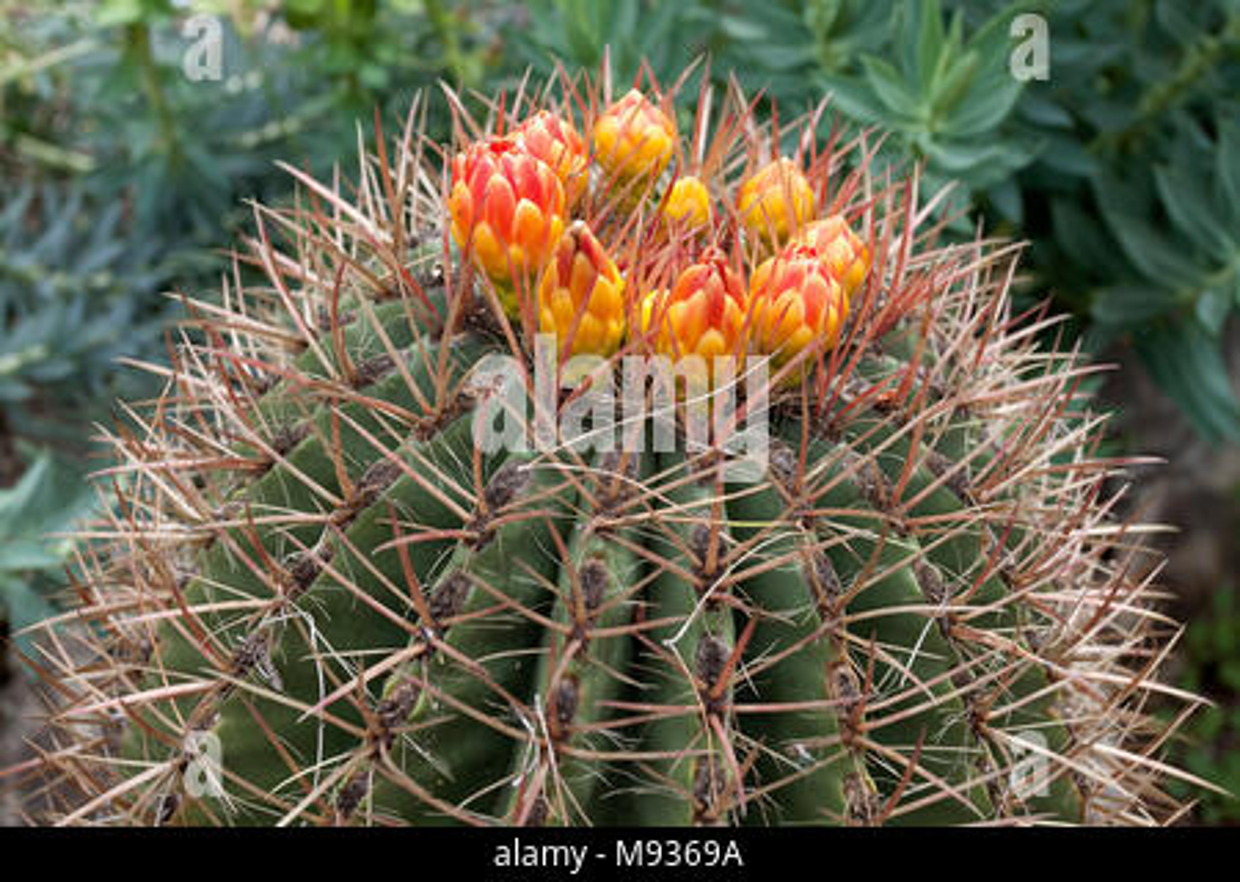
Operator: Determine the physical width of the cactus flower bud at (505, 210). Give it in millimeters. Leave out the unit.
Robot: 27
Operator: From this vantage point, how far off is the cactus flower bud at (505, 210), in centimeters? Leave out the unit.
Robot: 42.4
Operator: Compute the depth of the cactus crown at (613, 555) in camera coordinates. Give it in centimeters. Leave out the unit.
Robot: 40.0
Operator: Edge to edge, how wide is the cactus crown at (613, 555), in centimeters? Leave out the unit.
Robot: 24.5
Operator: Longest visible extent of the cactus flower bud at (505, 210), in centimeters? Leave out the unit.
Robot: 4.2
